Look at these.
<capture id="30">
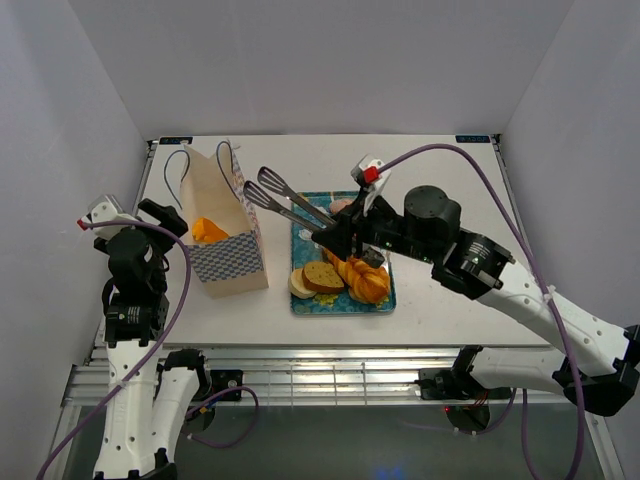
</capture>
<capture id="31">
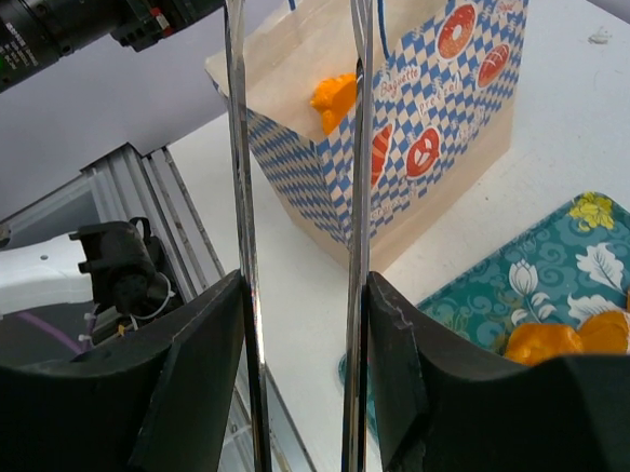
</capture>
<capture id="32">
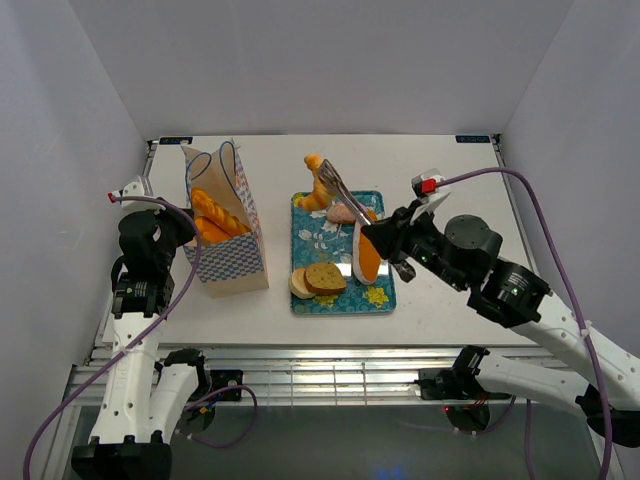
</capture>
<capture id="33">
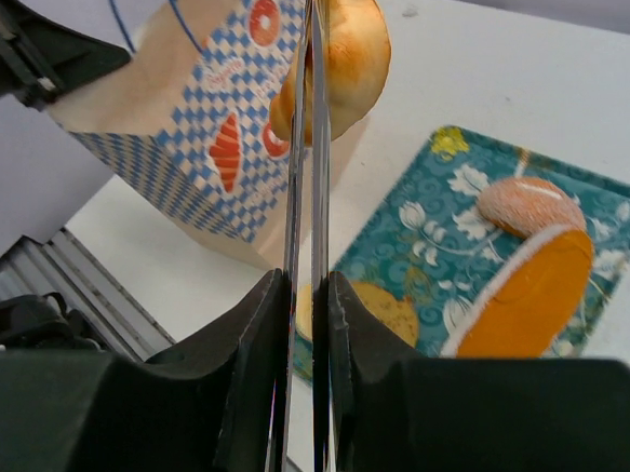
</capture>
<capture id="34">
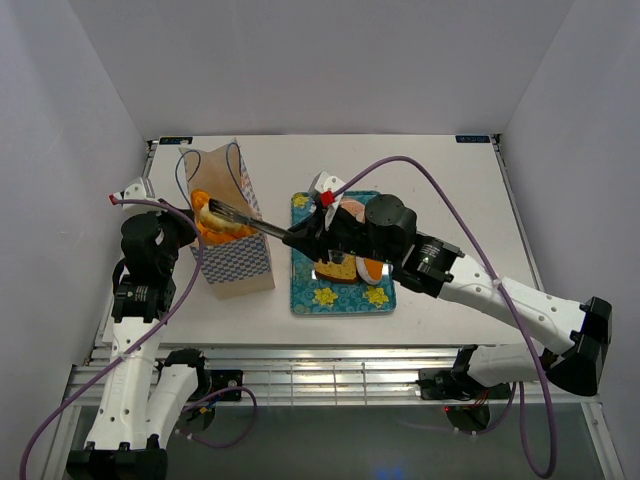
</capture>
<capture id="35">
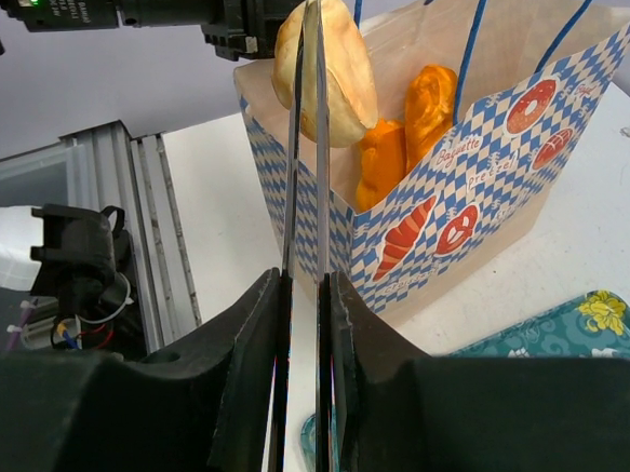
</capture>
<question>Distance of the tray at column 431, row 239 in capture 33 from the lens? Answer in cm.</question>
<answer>50.7</answer>
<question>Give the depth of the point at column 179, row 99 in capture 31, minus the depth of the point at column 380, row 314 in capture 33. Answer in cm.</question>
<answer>29.0</answer>
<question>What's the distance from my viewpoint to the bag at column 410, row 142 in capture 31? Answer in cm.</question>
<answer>38.1</answer>
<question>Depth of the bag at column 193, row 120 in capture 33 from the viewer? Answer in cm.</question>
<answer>34.7</answer>
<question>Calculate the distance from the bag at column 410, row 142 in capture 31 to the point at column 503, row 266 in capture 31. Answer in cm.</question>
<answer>21.1</answer>
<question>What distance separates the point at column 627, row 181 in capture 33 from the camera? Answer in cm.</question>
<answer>47.1</answer>
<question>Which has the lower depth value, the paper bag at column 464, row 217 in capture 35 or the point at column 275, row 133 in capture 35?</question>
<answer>point at column 275, row 133 in capture 35</answer>
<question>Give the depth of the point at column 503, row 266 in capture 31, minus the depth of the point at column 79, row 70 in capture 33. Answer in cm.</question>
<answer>11.3</answer>
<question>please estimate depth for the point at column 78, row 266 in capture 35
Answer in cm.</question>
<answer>38.9</answer>
